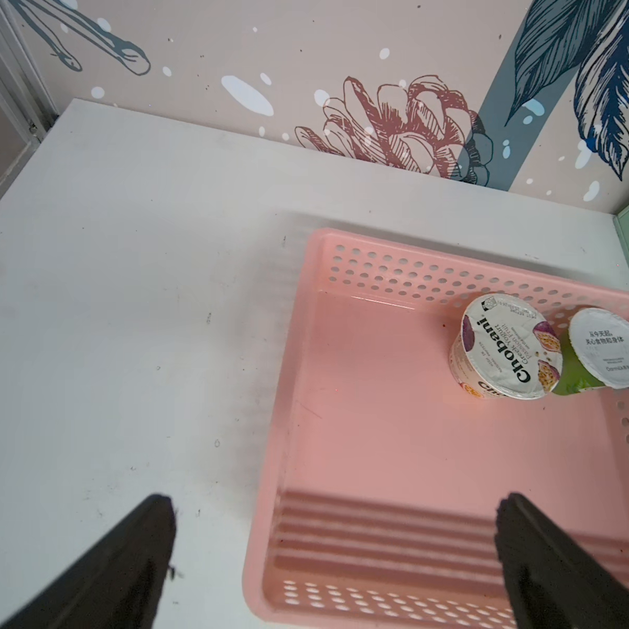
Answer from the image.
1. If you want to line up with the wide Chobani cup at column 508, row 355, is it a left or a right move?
Right.
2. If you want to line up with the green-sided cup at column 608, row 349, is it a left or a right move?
Right.
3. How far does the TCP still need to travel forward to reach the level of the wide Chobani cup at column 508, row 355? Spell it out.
Twenty centimetres.
